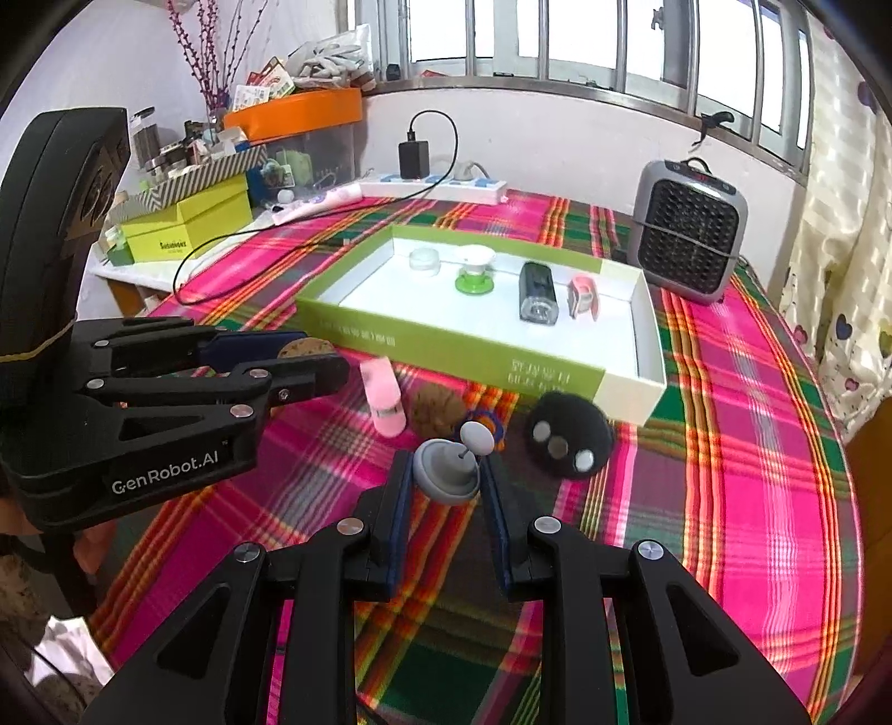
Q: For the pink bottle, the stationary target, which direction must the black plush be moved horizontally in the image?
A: Left.
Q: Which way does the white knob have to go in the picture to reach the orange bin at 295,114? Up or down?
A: Up.
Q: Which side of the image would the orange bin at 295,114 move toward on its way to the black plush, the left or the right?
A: Right.
